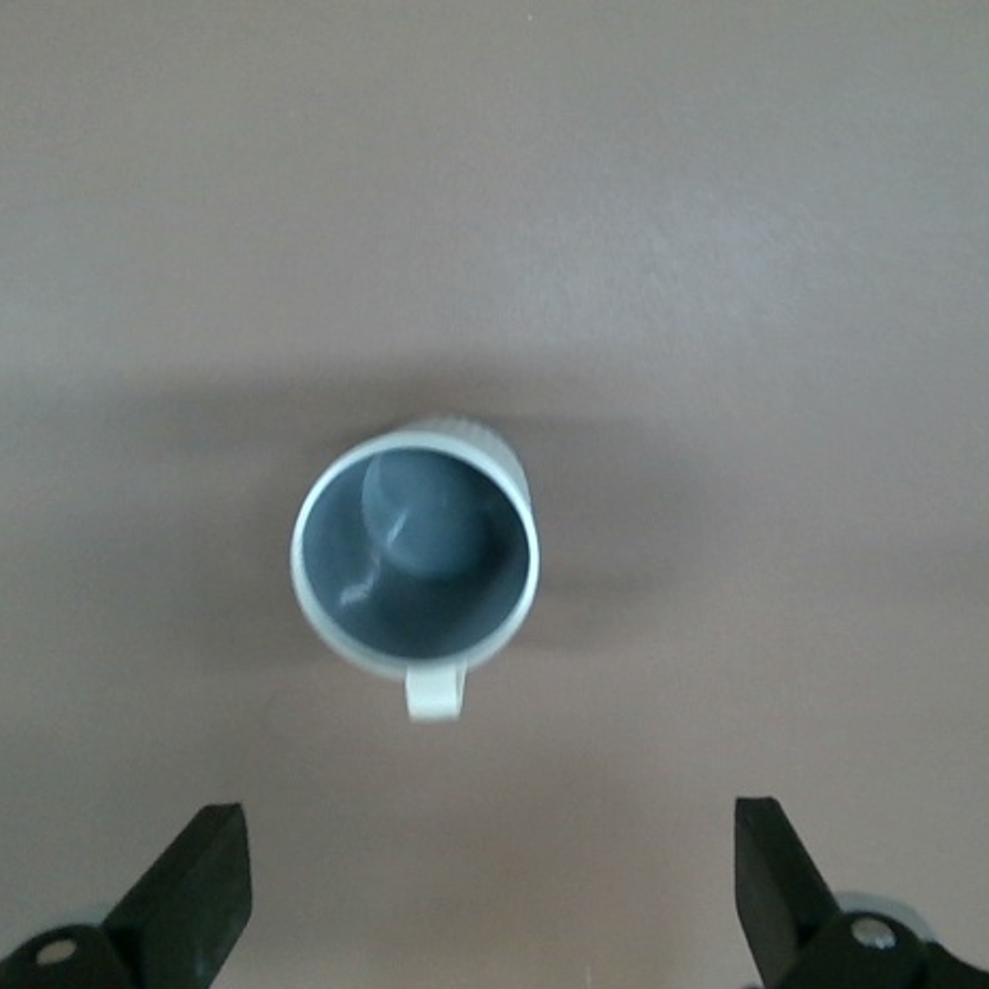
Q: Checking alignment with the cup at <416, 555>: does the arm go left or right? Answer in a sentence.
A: In this image, the cup at <416, 555> sits on the gripper's left.
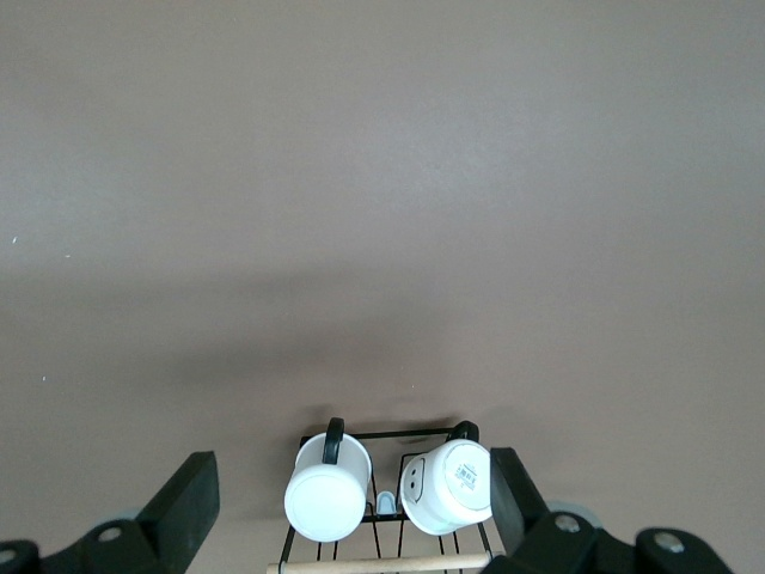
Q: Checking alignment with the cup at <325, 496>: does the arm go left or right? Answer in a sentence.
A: In this image, the cup at <325, 496> sits on the gripper's left.
